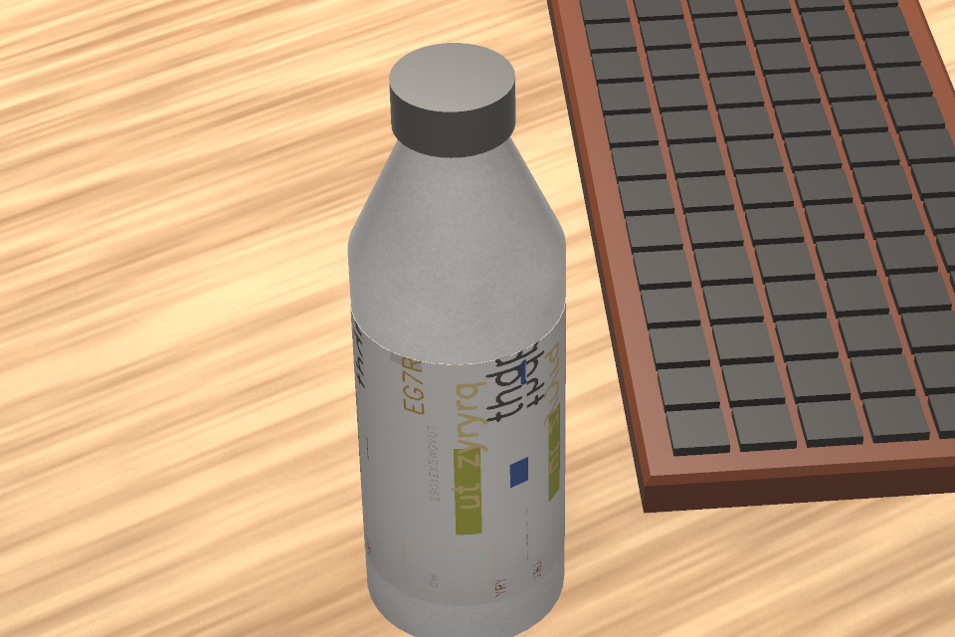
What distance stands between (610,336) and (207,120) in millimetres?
182

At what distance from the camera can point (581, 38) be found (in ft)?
2.986

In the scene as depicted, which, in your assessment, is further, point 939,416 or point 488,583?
point 939,416

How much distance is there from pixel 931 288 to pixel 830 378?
0.180 ft

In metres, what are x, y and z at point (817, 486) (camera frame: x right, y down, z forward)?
(0.096, 0.047, 0.736)

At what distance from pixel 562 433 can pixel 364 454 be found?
0.052 meters

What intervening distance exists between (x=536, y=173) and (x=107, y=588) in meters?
0.230

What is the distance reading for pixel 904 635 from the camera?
0.700 meters

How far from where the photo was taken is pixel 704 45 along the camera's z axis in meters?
0.902

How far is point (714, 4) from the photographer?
0.921 metres

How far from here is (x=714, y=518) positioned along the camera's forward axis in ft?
2.420

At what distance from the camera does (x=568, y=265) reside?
83.1cm

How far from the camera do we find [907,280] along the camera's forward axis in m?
0.794

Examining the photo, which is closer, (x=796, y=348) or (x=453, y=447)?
(x=453, y=447)

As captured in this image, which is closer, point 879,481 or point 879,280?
point 879,481

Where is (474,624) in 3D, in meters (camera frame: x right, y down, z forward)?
(-0.001, 0.081, 0.695)

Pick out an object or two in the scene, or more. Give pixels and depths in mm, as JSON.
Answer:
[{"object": "bottle", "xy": [460, 358], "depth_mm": 638}]

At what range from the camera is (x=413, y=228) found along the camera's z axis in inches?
24.67
